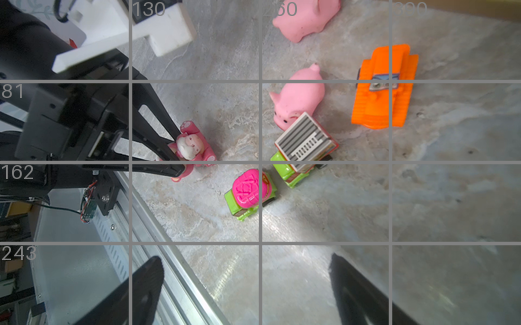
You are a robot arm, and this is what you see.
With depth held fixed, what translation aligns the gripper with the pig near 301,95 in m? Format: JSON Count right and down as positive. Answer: {"right_m": 0.042, "down_m": -0.068}
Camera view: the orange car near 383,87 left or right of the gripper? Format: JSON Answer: {"value": "right"}
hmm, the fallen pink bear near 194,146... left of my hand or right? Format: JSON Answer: {"value": "left"}
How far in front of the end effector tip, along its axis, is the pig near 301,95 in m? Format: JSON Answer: {"value_m": 0.078}
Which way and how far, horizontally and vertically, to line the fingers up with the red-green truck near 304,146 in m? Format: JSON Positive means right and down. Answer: {"right_m": 0.039, "down_m": -0.043}
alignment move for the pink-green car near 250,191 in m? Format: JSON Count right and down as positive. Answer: {"right_m": 0.004, "down_m": -0.005}
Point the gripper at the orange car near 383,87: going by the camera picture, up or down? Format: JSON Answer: {"value": "up"}
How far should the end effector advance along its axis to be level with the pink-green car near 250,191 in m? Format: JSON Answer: {"value_m": 0.055}
